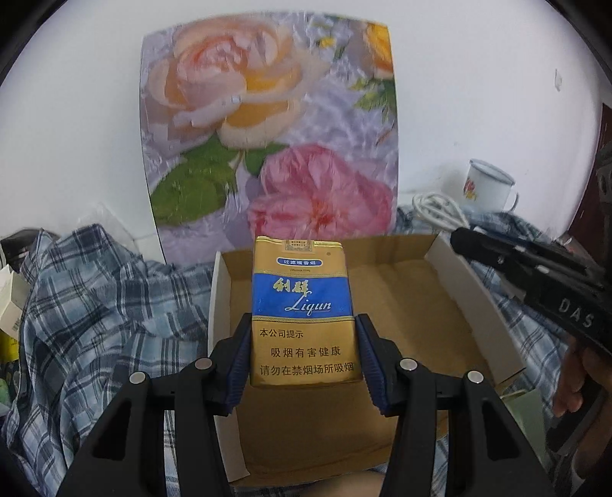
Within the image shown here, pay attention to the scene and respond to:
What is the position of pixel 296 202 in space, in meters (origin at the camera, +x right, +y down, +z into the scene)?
(-0.010, -0.062, 0.257)

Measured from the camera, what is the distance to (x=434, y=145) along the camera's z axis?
37.9cm

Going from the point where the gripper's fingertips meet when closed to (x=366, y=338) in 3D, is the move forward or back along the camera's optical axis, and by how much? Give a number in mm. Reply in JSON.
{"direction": "back", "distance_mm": 35}

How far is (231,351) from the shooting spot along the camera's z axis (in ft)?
0.27

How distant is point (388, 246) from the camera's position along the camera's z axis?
9.59 inches

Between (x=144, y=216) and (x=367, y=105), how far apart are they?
1.142 feet

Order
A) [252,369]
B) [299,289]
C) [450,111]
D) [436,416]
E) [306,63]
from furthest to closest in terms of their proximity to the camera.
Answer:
1. [450,111]
2. [306,63]
3. [299,289]
4. [252,369]
5. [436,416]

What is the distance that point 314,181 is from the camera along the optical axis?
0.822 feet

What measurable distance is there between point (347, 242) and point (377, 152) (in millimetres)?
122

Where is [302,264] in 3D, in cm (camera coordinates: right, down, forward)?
(-0.2, 0.3, 13.0)

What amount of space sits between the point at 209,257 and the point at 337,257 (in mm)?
178

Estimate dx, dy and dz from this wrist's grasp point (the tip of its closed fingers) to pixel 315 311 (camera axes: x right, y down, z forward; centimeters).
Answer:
(0.5, -0.8, -1.6)

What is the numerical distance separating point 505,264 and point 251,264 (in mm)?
203

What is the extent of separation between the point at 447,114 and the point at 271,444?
554mm

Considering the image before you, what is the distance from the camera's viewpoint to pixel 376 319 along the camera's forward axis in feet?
0.67

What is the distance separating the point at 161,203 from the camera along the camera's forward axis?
0.22 metres

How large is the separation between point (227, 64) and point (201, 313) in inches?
9.96

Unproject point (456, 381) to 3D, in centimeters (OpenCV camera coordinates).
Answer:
(5.5, 4.6, 6.5)

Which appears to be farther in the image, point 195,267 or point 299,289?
point 195,267

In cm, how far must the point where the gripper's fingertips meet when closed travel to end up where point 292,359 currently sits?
3.4

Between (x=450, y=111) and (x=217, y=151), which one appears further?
(x=450, y=111)

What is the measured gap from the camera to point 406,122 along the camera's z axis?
0.33 metres

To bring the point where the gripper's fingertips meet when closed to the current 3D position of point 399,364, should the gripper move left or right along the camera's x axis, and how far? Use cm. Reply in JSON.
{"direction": "right", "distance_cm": 3.4}

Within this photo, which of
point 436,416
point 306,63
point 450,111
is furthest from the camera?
point 450,111

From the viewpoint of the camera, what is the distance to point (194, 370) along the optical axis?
0.224 ft

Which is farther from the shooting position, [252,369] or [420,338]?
[420,338]

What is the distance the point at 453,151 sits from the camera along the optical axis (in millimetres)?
396
